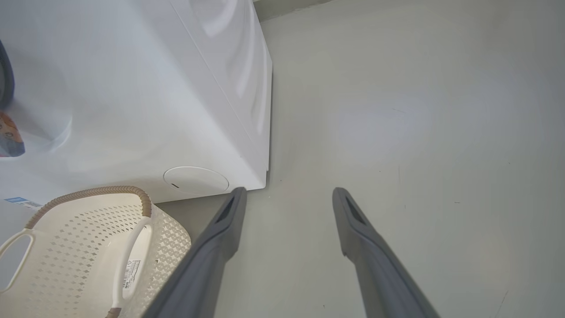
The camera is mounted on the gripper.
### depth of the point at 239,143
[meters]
I'd estimate 0.316 meters.

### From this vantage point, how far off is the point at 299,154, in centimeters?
45.0 centimeters, roughly.

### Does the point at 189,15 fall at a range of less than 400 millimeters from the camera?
yep

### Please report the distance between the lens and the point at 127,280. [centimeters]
Looks like 40.6 centimeters.

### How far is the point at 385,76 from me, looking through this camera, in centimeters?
49.5 centimeters or so.

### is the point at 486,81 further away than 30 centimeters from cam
yep

